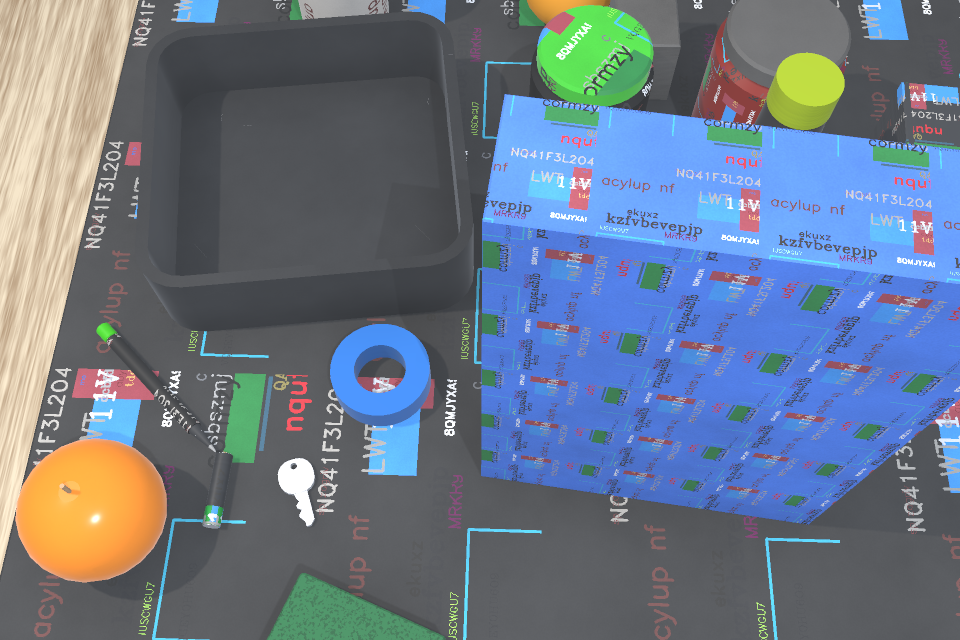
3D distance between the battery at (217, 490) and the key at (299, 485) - 4.8 centimeters
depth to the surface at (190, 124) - 70.8 centimeters
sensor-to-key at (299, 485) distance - 59.2 centimeters
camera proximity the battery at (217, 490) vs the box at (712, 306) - the box
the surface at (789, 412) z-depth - 43.9 centimeters
